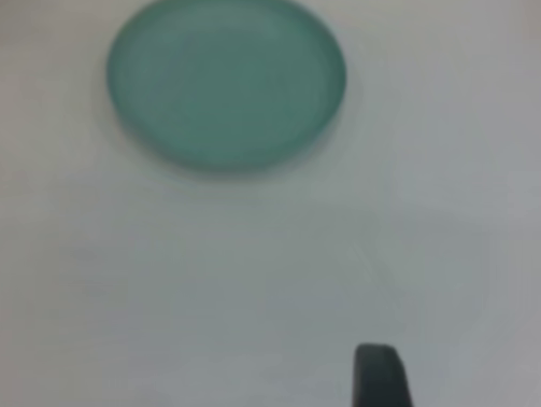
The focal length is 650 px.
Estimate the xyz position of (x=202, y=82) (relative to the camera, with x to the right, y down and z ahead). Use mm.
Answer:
(-59, -105, 569)

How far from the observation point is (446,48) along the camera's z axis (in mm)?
622

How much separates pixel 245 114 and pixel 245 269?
0.470ft

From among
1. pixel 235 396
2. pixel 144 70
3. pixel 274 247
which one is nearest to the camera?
pixel 235 396

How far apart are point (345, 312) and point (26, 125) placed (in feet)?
0.989

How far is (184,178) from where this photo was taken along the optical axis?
523 millimetres

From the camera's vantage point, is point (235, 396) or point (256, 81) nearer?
point (235, 396)

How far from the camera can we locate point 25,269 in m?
0.471

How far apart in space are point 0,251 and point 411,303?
0.302m

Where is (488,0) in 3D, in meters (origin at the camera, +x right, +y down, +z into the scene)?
(0.215, -0.199, 0.662)

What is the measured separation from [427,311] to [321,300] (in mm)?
77

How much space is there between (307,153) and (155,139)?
0.409ft

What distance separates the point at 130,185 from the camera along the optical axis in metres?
0.517

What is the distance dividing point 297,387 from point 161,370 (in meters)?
0.092

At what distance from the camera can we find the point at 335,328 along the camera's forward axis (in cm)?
46.1

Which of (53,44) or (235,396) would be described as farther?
(53,44)

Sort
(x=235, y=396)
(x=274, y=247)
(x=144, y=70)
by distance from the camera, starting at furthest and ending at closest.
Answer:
(x=144, y=70)
(x=274, y=247)
(x=235, y=396)

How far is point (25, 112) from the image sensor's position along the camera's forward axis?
1.804ft

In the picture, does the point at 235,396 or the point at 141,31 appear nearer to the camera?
the point at 235,396

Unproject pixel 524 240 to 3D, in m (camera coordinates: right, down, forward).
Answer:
(0.196, 0.029, 0.513)

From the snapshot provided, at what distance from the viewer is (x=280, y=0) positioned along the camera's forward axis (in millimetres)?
615

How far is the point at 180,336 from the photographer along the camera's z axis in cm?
45.1

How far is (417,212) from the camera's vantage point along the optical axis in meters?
0.520
